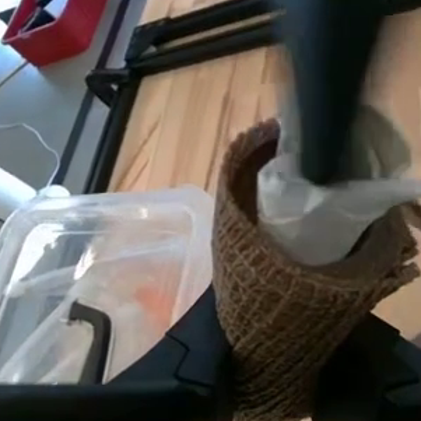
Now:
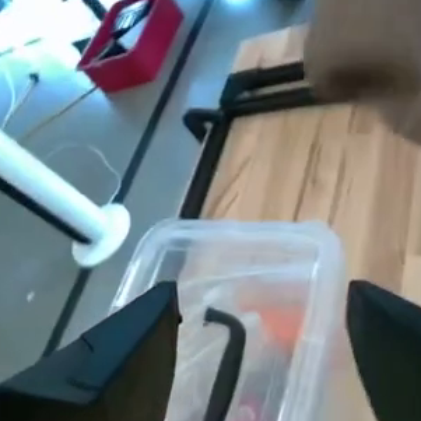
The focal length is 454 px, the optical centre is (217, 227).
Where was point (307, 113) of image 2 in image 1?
[219, 65]
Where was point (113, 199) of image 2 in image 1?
[52, 180]
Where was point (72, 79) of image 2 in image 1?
[2, 53]
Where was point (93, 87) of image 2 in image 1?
[24, 61]
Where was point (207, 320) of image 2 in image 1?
[71, 319]
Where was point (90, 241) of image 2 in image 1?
hidden
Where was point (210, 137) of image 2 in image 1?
[116, 101]
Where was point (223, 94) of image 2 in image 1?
[128, 51]
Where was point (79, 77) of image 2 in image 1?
[8, 51]
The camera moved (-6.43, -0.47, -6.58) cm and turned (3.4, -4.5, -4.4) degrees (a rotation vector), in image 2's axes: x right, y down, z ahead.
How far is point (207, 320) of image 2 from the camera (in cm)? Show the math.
Same point in image 1: (71, 319)
Lens distortion: small
Corrected for the turn = (71, 319) rotated by (-3.4, 4.5, 4.4) degrees = (100, 335)
Shift in x = 100 - 207 = -107 px
Pixels from centre = 100 - 217 = -117 px
Depth = (focal length · move right - pixels from centre · move ahead) / shift = (454 · (-6.43) - (-117) · (-6.58)) / (-107) = (-2919.22 - 769.86) / (-107) = -3689.08 / (-107) = 34.5 cm
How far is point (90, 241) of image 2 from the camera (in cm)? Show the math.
Same point in image 1: hidden, so can't triangulate
Depth ≈ 184.4 cm
